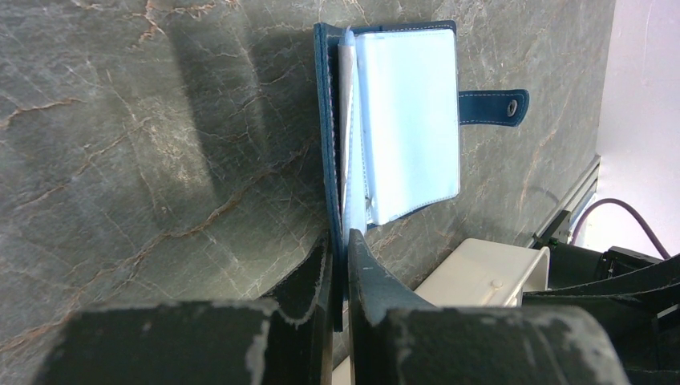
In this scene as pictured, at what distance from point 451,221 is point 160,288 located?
0.208 meters

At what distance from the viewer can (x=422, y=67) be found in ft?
0.554

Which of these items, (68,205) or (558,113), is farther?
(558,113)

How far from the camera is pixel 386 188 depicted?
17.0 centimetres

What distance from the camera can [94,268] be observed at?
10.8cm

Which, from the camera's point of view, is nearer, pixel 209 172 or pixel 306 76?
pixel 209 172

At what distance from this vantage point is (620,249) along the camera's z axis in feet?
1.313

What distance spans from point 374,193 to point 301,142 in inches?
1.66

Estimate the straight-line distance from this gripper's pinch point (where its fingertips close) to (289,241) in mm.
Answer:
27

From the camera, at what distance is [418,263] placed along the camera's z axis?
0.245 m

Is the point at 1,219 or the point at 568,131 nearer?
the point at 1,219

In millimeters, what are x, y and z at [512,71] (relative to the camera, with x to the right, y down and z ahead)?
(143, -104, 295)

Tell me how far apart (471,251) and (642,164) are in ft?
1.759

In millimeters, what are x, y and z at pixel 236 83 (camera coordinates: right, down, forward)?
(-41, -41, 129)

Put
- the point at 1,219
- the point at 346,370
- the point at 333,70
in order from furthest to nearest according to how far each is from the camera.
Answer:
the point at 346,370
the point at 333,70
the point at 1,219

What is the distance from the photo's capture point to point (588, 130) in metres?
0.534

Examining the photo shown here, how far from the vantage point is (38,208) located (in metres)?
0.096

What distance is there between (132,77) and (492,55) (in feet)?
0.822

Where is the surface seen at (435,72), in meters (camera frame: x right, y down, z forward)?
(0.045, -0.061, 0.175)

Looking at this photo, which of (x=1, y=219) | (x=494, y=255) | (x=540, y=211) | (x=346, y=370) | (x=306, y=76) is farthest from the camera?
(x=540, y=211)

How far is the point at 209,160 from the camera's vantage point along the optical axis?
0.127 m

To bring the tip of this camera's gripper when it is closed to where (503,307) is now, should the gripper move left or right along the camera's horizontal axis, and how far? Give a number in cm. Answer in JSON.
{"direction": "right", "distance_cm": 1.7}

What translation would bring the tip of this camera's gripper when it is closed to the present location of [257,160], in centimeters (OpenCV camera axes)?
(-3.4, -3.2, -0.8)

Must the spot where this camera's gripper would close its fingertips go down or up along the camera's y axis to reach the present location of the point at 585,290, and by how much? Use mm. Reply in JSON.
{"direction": "down", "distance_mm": 48}

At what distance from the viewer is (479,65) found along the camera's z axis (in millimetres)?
254

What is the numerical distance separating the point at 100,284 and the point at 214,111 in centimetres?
6.8

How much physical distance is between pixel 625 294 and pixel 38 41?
0.304 m
